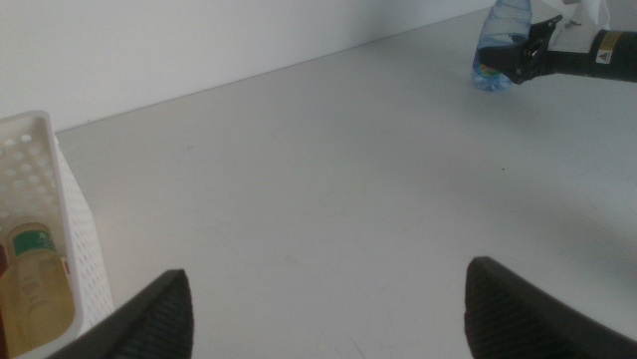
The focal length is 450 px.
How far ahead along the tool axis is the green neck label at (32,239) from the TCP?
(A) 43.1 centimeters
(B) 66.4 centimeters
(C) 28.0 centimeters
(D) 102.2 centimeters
C
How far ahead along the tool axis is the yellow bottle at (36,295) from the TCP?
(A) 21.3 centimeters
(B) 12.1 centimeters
A
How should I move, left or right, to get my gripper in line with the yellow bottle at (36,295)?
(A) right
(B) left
B
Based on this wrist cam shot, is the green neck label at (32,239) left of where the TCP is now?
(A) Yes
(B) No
A
